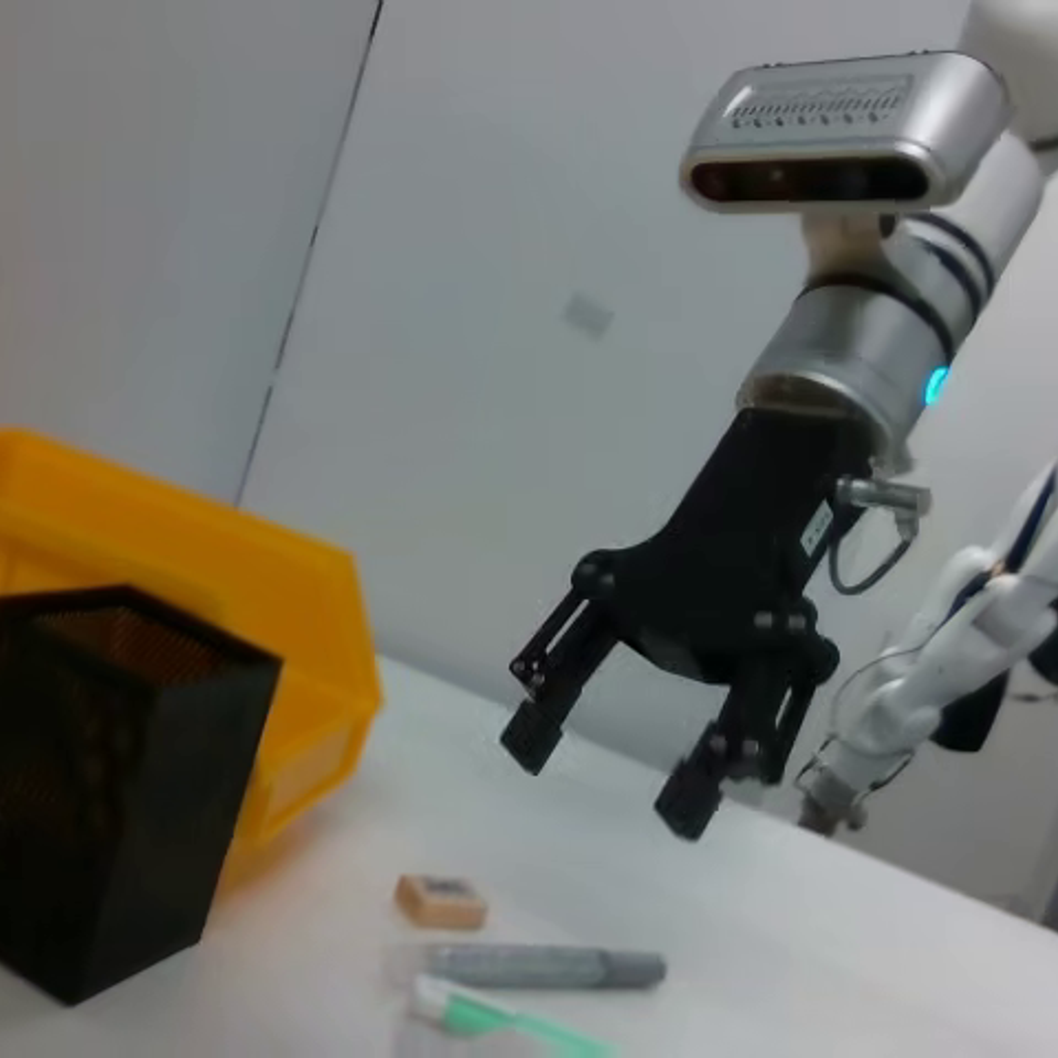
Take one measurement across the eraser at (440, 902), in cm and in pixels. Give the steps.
Real size ≈ 3.5 cm
Opposite edges: (397, 902), (483, 902)
Size in the image = 483 - 397 = 86 px
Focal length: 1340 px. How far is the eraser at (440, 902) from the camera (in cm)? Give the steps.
Depth = focal length · real size / size in the image = 1340 · 3.5 / 86 = 54.5 cm
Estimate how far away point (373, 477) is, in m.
0.935
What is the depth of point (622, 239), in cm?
86.9
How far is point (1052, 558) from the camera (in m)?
1.786
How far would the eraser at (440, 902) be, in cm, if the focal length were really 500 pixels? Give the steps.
Depth = focal length · real size / size in the image = 500 · 3.5 / 86 = 20.3 cm
